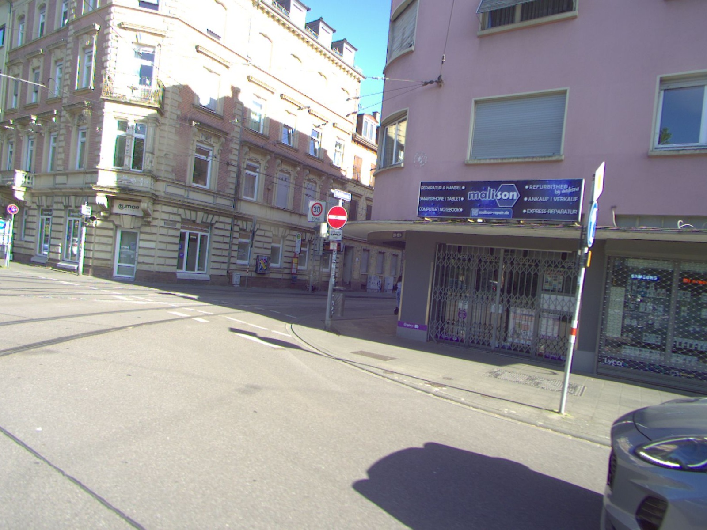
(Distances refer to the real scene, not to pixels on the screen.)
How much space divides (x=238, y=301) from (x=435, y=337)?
27.1 feet

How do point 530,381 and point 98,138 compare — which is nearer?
point 530,381

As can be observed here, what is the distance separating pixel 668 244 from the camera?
27.4 feet

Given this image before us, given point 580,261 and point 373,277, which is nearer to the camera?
point 580,261

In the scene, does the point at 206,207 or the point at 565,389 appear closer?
the point at 565,389

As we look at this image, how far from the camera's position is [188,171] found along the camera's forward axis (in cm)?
2220

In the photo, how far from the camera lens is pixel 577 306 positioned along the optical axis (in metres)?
9.64

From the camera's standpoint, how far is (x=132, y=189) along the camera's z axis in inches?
788

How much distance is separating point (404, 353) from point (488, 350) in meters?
2.66

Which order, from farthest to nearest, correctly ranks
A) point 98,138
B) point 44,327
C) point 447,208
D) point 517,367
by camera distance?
point 98,138, point 447,208, point 517,367, point 44,327

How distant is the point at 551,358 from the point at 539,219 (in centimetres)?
330

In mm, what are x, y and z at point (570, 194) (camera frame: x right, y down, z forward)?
(4274, -1322, 8487)

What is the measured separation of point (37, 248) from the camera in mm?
24488

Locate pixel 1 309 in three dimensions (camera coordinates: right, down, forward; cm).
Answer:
(-691, 84, 876)

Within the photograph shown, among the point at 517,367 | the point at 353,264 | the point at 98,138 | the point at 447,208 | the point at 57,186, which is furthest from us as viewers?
the point at 353,264

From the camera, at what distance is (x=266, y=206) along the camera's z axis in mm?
26691

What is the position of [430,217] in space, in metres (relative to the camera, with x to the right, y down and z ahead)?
(1.79, -1.07, 10.08)

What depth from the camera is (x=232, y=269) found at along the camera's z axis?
81.9ft

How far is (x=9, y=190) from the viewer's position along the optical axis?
2455cm

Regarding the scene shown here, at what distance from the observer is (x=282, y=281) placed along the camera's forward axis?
1114 inches

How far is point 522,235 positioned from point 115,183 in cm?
1784

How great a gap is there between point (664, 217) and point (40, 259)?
27.6 metres

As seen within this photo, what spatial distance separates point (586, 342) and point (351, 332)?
579 centimetres
